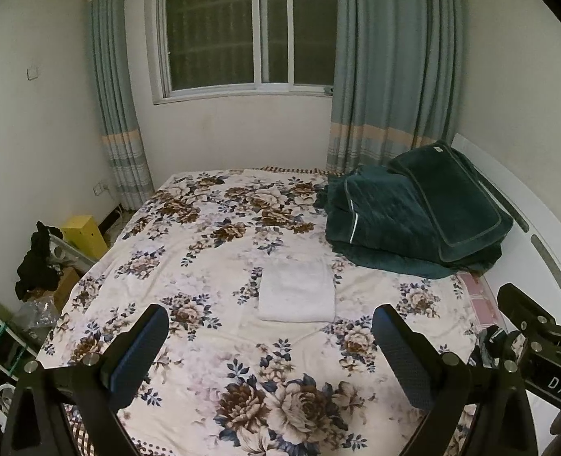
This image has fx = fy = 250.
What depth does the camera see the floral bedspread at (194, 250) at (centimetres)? 101.7 centimetres.
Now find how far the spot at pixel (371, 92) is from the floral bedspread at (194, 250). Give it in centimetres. 141.7 centimetres.
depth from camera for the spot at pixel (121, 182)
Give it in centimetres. 187.6 centimetres.
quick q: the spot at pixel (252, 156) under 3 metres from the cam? Yes.
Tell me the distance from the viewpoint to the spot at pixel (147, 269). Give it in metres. 0.916 metres.
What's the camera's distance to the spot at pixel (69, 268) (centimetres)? 119.1 centimetres.
